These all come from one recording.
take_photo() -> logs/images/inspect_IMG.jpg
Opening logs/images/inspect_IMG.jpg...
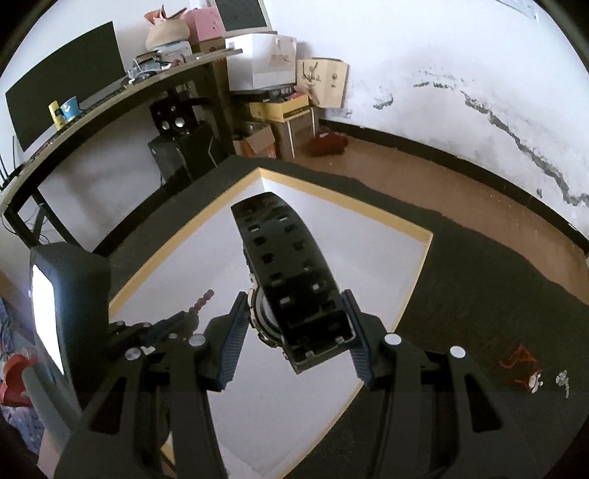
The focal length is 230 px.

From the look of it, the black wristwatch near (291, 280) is seven centimetres from the camera.
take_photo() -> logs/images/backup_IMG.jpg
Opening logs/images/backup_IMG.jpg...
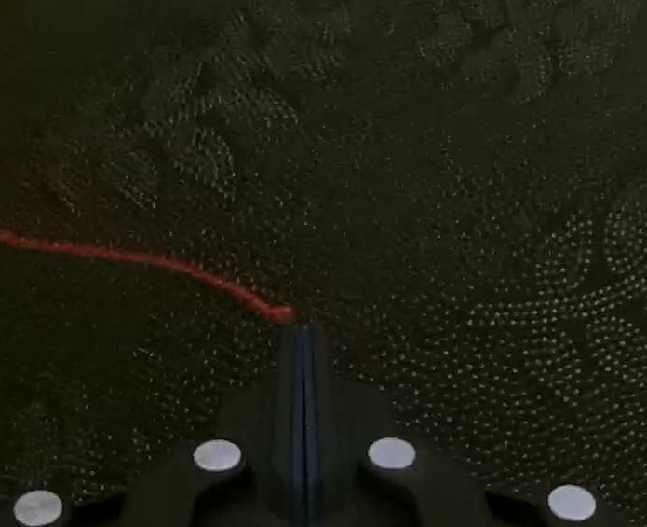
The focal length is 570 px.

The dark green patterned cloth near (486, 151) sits eighteen centimetres from the camera.
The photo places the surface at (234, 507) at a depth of eight centimetres.
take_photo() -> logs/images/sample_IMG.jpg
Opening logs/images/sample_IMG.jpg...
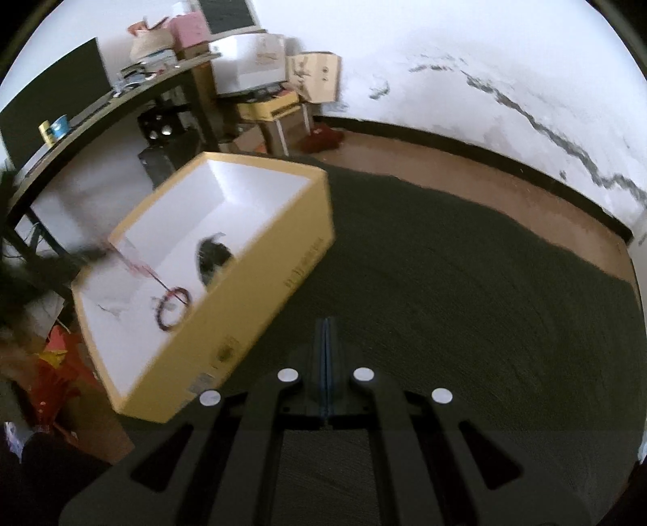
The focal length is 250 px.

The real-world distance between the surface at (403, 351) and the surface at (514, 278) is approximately nineteen centimetres.
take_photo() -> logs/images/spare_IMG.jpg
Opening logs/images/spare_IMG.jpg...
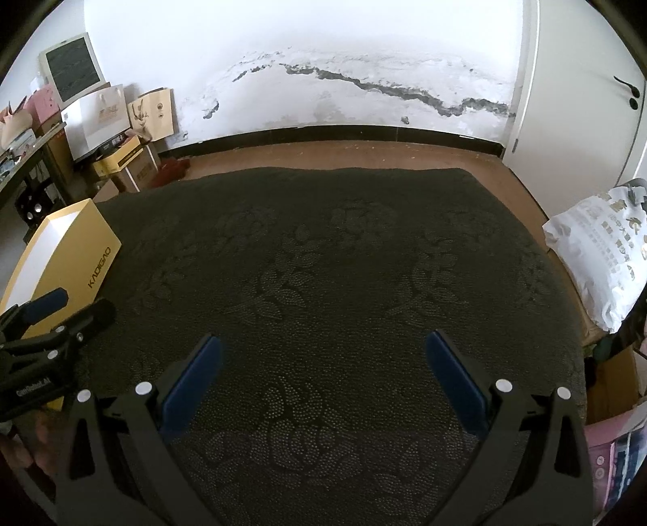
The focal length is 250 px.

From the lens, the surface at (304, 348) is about twenty-two centimetres away.
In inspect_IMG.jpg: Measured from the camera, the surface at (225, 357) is seven centimetres away.
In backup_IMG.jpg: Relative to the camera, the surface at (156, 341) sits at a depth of sixteen centimetres.
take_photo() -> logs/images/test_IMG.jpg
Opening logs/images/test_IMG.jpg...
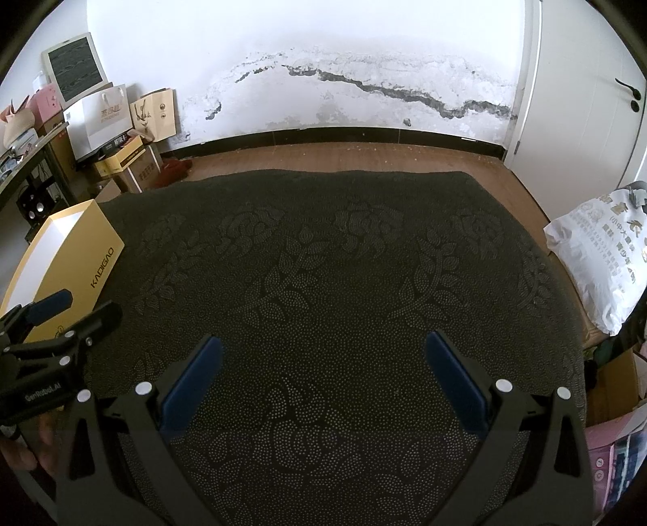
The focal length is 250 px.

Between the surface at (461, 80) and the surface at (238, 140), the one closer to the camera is the surface at (461, 80).
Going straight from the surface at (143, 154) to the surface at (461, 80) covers two hundred centimetres.
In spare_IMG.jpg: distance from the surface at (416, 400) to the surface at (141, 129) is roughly one hundred eighty-eight centimetres
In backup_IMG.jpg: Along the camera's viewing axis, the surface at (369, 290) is sixteen centimetres out.
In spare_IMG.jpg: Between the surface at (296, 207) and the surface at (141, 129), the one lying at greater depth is the surface at (141, 129).
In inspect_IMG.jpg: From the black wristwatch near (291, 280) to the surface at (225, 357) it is four centimetres.
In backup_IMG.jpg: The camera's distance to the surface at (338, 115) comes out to nineteen centimetres.
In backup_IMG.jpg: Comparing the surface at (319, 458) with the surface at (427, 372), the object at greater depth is the surface at (427, 372).
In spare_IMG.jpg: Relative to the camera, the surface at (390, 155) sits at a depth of one hundred thirty centimetres.
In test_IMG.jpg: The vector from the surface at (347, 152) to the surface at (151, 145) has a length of one hundred twenty-six centimetres.
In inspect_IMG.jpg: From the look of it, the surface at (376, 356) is seven centimetres from the camera.
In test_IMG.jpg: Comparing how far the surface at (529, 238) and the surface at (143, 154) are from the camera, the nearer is the surface at (529, 238).
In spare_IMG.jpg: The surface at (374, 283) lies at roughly twenty-six centimetres from the camera.
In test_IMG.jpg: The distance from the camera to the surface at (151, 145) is one hundred sixteen centimetres.
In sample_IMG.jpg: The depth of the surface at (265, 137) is one hundred twenty-five centimetres.
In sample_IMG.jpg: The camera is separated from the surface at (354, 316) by twenty-seven centimetres.
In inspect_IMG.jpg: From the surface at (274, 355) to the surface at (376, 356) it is twenty-one centimetres.
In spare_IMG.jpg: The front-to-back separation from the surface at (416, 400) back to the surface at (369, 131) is one hundred twenty centimetres.
